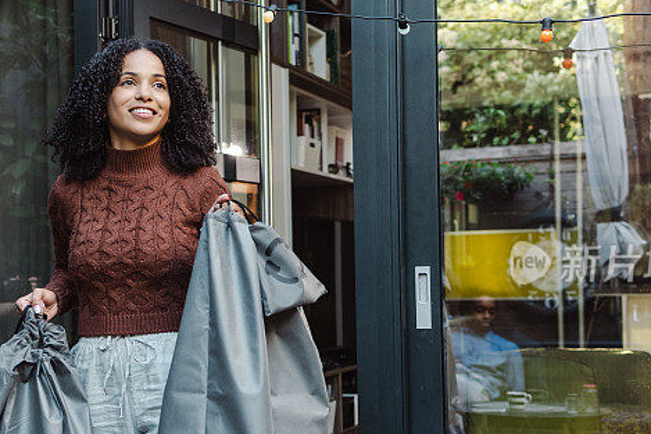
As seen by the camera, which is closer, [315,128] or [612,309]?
[612,309]

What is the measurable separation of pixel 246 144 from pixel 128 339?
134 cm

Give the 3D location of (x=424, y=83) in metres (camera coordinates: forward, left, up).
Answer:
(2.06, -0.20, 0.28)

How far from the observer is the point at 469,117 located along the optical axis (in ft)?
7.92

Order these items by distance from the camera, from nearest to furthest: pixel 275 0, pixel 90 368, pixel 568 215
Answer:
pixel 90 368 → pixel 568 215 → pixel 275 0

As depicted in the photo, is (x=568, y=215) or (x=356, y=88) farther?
(x=568, y=215)

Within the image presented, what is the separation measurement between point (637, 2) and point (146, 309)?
4.26 feet

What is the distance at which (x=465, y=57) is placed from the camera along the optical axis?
7.95ft

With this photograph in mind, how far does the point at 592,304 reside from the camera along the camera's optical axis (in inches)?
101

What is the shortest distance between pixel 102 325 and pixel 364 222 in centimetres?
59

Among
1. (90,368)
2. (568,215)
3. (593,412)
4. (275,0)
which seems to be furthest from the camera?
(275,0)

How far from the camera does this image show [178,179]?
191 cm

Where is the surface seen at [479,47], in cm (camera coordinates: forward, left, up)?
(240, -37, 41)

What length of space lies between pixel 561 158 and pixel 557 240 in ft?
0.79

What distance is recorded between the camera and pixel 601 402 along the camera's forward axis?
231 cm

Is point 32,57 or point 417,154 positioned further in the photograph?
point 32,57

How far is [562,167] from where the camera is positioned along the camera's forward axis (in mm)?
2911

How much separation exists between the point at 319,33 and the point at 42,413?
317 cm

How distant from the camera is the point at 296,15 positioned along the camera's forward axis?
4375 millimetres

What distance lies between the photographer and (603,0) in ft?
7.62

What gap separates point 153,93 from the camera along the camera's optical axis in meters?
1.90

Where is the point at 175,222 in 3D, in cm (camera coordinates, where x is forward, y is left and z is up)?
(185, 29, -1)

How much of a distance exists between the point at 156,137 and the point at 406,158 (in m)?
0.52
